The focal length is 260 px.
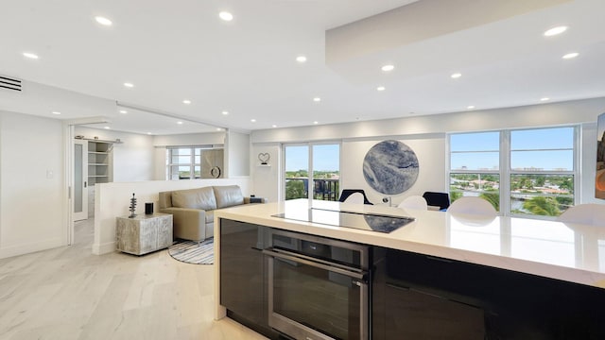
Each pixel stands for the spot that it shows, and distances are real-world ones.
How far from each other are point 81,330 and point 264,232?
5.63ft

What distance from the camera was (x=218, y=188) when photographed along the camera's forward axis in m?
5.84

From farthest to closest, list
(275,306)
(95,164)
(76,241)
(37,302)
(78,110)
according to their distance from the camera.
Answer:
1. (95,164)
2. (76,241)
3. (78,110)
4. (37,302)
5. (275,306)

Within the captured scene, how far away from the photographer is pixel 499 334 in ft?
3.60

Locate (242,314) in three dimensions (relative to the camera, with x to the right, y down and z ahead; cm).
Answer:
(-48, 114, 205)

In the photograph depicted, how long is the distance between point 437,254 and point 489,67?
2.60 meters

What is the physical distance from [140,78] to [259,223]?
258cm

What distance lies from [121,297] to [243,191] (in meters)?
4.63

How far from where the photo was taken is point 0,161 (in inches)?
149

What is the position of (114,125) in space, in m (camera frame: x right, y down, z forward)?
(-4.55, -1.09, 6.26)

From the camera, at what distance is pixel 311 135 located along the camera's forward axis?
6.59 metres

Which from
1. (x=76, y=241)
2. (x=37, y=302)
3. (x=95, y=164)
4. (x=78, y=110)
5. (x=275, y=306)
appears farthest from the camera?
(x=95, y=164)

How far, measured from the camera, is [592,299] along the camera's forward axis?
949mm

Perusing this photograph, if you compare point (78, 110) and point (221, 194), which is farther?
point (221, 194)

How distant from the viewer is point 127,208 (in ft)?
14.3

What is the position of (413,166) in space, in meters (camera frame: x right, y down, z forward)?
(2.31, -0.07, 5.38)

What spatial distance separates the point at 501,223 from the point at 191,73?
3.27 metres

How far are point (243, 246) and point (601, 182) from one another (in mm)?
4922

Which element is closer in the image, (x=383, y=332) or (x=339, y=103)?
(x=383, y=332)

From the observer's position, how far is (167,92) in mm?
3721

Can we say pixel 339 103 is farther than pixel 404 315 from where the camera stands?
Yes

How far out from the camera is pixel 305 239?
1.66 meters

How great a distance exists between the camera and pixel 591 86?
11.1 feet
